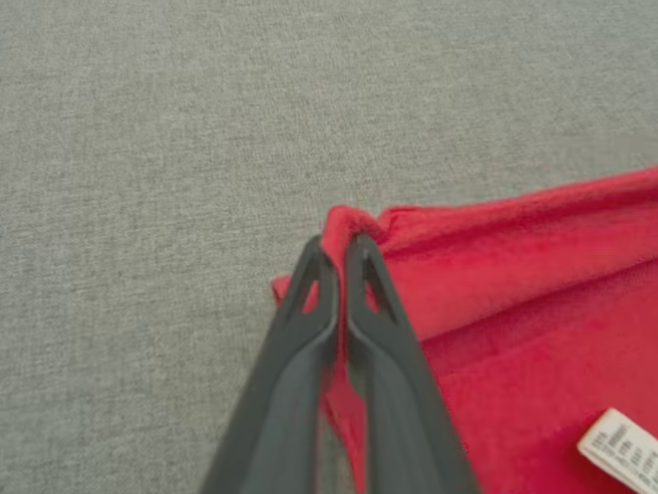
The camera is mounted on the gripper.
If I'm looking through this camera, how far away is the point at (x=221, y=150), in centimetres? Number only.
17.8
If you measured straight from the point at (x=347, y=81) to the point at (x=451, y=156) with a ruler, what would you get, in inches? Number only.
2.2
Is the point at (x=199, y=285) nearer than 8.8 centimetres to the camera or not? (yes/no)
no
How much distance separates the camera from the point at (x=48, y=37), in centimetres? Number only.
21.4
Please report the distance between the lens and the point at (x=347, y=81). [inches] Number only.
7.9
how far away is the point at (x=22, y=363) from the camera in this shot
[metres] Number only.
0.135
